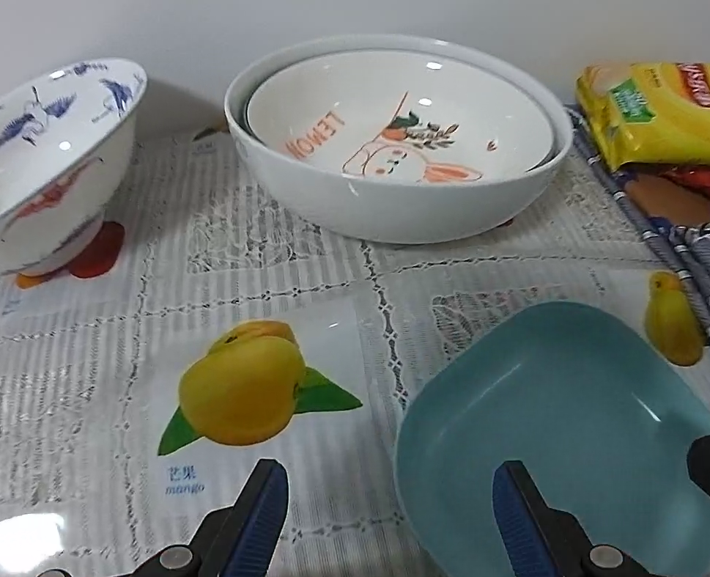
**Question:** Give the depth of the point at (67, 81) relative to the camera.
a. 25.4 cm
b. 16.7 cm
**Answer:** a.

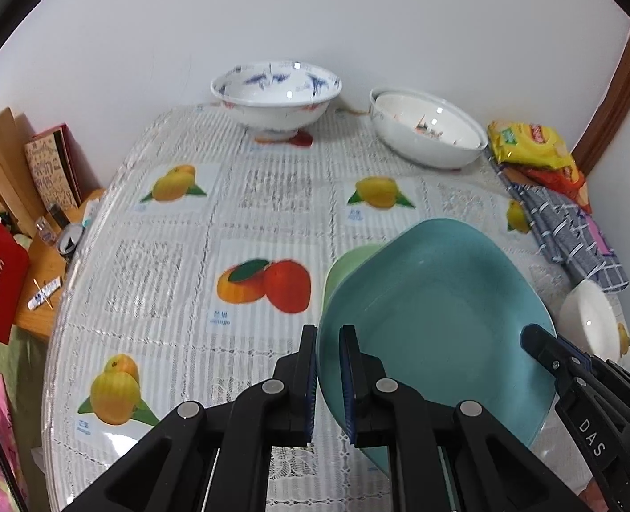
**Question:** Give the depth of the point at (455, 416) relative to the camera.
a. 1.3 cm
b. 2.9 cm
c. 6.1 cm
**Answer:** c.

